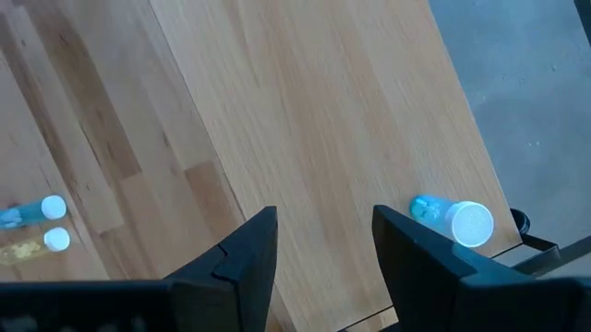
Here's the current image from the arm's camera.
Starting your eye at the pale yellow bottle located at (x=52, y=243) in the image and moving it to the white-capped blue bottle located at (x=460, y=219), does your gaze move left or right?
right
Turn the picture a quarter turn counterclockwise: would the pale yellow bottle located at (x=52, y=243) be above or below the white-capped blue bottle located at (x=460, y=219)?
below
